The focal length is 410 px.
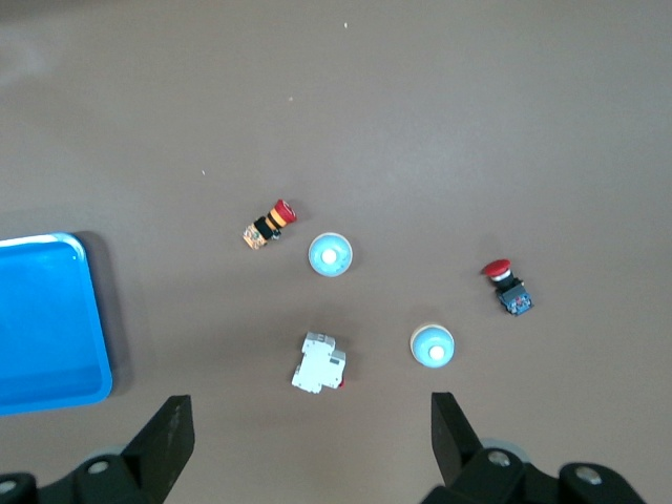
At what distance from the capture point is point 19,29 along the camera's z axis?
583 mm

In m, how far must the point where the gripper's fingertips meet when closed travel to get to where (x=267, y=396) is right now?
0.508

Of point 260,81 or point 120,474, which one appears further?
point 260,81

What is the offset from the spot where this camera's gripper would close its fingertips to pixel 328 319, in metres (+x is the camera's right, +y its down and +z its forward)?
(-0.005, 0.040, 0.454)

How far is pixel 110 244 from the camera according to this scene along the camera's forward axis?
614mm

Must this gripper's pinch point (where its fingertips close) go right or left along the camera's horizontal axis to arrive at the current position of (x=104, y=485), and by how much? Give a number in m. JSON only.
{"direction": "left", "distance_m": 0.045}

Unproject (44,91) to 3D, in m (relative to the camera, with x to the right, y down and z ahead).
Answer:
(-0.432, -0.238, 0.592)

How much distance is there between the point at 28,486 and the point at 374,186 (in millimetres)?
533

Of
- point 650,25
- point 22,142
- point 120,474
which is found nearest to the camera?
point 120,474

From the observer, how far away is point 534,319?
605 mm

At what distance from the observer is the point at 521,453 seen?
0.630 meters

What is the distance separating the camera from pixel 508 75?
1.857 feet

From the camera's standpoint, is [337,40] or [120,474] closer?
[120,474]

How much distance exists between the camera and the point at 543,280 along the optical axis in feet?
1.961

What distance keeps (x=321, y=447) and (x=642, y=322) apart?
522 mm

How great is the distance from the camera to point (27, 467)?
66.1 centimetres

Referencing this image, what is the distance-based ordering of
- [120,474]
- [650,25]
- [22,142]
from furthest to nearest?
1. [22,142]
2. [650,25]
3. [120,474]

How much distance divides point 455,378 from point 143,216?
1.749ft

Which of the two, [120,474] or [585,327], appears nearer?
[120,474]

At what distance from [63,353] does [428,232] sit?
596mm

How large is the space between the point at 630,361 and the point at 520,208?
289 millimetres

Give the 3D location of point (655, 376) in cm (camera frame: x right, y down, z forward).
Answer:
(47.8, 18.5, 60.7)

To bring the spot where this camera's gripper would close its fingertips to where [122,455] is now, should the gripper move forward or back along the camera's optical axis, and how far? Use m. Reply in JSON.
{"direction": "back", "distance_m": 0.050}

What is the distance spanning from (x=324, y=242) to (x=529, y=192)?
30.4 cm

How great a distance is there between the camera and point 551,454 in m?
0.628

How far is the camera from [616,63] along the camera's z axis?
55.8 cm

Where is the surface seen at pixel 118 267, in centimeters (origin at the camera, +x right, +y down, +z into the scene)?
(-33.7, 2.1, 61.8)
